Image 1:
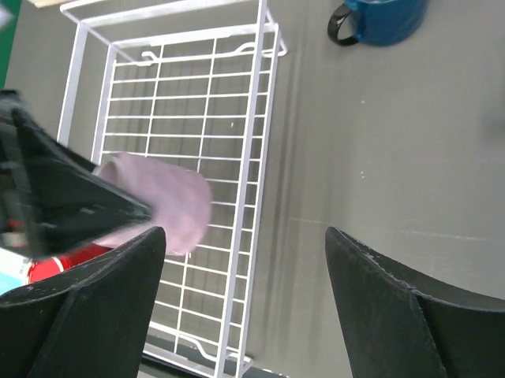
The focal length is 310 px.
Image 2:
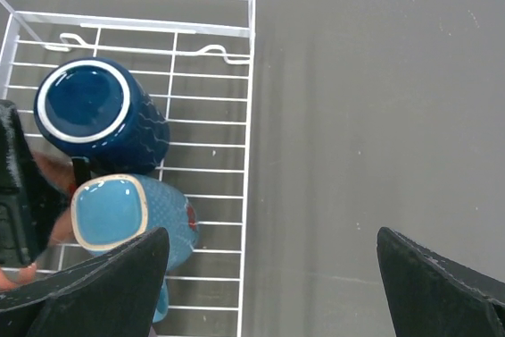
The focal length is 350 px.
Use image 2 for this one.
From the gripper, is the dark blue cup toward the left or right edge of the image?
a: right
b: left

b

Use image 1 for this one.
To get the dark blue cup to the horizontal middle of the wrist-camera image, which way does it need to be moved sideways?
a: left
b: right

a

